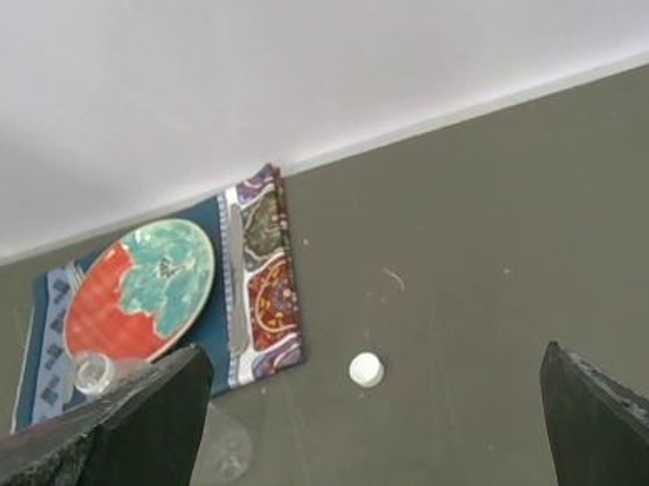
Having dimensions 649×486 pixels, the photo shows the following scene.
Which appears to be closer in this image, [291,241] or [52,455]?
[52,455]

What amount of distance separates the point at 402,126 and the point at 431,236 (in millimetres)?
193

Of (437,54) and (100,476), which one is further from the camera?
(437,54)

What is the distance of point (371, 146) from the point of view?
0.833m

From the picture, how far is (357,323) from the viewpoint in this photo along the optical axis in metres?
0.681

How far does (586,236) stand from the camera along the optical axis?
2.024 feet

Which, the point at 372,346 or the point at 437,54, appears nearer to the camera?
the point at 372,346

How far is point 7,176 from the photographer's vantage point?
3.095ft

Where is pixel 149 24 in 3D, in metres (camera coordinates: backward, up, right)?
(-0.750, 0.240, -0.191)

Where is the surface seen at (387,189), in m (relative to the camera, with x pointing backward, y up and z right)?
(-0.775, 0.063, 0.076)

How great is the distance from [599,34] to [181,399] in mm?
735

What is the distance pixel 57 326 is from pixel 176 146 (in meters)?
0.286

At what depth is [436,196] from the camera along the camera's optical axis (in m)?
0.734

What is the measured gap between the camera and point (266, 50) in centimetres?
76.7

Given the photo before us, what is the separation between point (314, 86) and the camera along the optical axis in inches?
31.56

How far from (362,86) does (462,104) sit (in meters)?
0.127

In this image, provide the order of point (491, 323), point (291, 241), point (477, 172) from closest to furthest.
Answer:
point (491, 323) → point (477, 172) → point (291, 241)

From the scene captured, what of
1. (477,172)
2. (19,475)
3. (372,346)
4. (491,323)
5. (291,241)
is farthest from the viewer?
(291,241)

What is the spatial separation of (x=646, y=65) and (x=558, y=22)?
111 millimetres

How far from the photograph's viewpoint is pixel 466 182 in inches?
28.56

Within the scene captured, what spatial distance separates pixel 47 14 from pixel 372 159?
0.393 meters

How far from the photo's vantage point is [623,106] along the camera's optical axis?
0.689 meters

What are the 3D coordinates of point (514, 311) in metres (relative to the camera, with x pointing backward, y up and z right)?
(-0.605, -0.065, 0.181)
